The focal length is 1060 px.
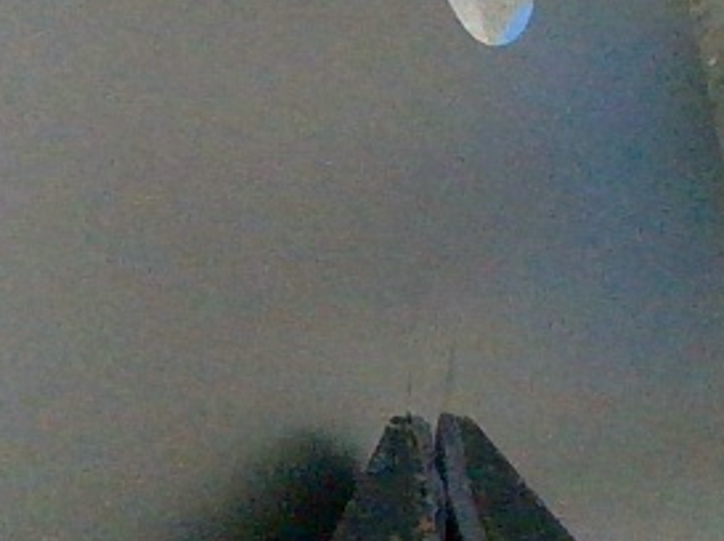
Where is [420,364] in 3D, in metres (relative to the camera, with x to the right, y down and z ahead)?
(0.006, 0.010, 0.114)

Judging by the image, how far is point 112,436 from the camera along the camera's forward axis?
87 millimetres

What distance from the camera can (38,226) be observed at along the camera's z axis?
0.084 metres

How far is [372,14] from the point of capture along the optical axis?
0.378ft

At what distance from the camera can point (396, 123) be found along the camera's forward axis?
117 mm

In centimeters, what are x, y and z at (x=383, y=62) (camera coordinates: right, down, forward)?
(0.2, -2.3, 11.6)

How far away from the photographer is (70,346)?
0.085m

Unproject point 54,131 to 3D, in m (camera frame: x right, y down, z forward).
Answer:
(-0.025, -0.012, 0.086)

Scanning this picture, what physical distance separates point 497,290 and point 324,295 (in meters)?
0.031

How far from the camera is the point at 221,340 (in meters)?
0.096

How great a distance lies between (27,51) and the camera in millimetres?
85

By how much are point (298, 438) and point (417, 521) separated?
0.020 metres

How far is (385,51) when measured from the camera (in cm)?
11.7

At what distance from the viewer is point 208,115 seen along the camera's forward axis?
0.098 m

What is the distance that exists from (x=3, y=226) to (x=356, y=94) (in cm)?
4.4

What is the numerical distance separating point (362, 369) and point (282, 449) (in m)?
0.013

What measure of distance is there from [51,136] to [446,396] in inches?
2.10
